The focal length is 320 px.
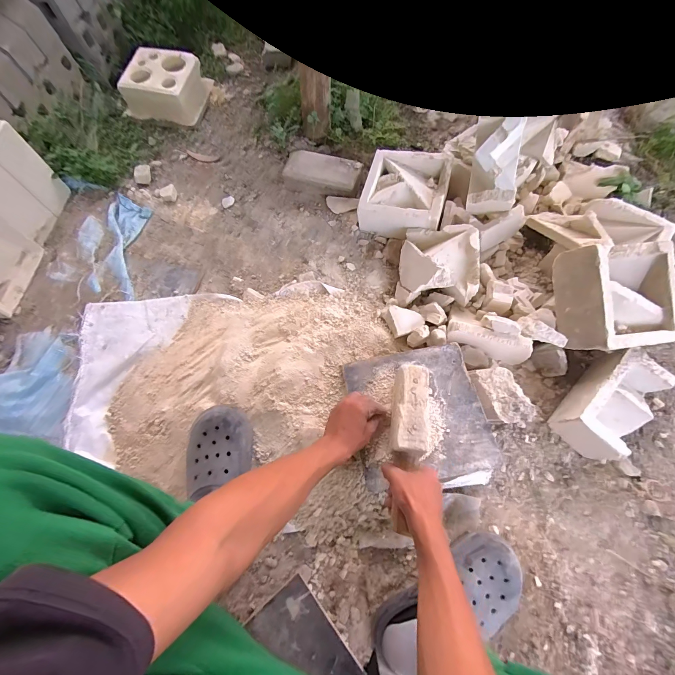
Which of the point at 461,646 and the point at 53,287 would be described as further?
the point at 53,287

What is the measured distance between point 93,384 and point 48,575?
0.616 m

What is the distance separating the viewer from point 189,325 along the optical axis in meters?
0.747

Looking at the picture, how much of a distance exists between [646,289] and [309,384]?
0.711m

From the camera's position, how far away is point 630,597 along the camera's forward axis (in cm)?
54.5

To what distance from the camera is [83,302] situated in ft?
2.479

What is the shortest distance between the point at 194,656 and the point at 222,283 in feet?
2.295

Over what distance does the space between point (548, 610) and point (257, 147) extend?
1.307 m

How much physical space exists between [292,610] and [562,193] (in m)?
1.066

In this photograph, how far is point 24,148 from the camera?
32.45 inches

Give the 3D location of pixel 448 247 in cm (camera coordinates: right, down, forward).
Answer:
(25.2, -20.4, 72.0)

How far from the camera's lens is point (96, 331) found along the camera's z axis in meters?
0.718

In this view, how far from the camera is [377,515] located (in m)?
0.588

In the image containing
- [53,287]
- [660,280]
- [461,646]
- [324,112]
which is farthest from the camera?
[324,112]

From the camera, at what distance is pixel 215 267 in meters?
0.830

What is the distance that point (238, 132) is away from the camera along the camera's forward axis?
1052 mm

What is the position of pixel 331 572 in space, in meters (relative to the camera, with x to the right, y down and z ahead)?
(-0.011, 0.425, 0.573)

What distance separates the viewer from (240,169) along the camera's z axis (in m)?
0.965

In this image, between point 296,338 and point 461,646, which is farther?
point 296,338

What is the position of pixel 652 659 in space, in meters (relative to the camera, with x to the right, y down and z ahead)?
(0.504, 0.515, 0.508)

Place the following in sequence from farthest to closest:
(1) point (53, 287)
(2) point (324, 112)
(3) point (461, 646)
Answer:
(2) point (324, 112) → (1) point (53, 287) → (3) point (461, 646)

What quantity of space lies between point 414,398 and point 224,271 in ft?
1.942

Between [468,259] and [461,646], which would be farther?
[468,259]
